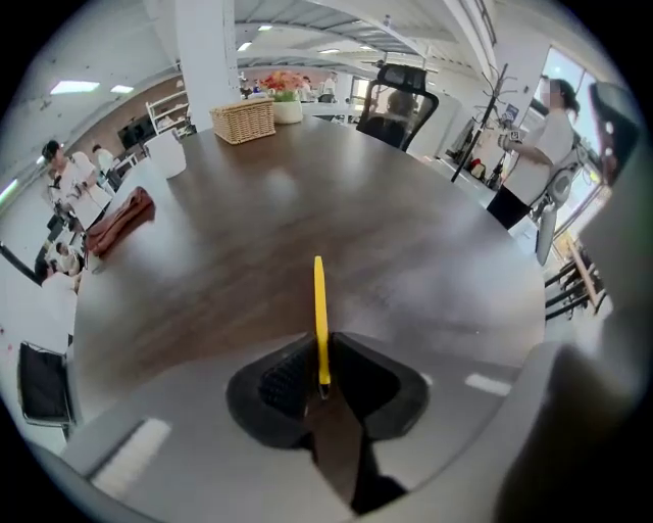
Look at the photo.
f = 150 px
camera to point (425, 148) longer than camera to point (440, 171)? (yes/no)
Answer: Yes
From this vantage point, how far off is point (408, 134)? A rough figure will do.
Answer: 0.7 m
Next, the distance between point (440, 171) and point (425, 148). A rough figure will do.
Answer: 1.4 m
